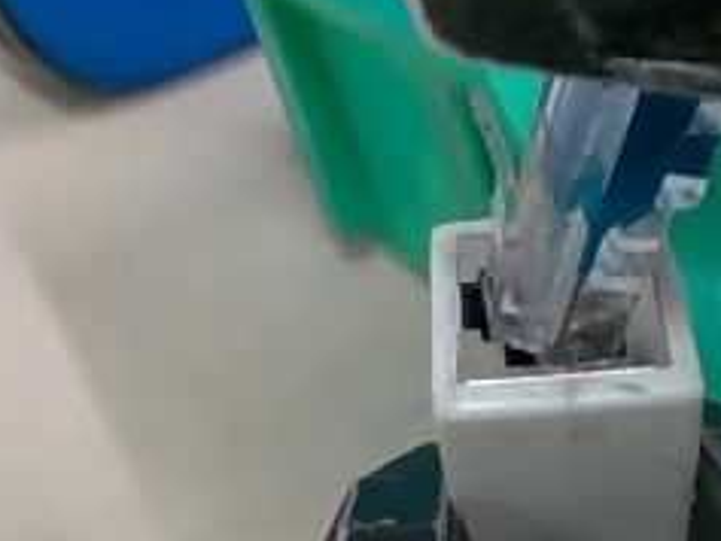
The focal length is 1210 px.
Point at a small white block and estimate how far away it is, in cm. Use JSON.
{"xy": [567, 466], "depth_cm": 8.1}
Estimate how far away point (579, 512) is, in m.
0.083
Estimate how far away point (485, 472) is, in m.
0.081
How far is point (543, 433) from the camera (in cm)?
7.9
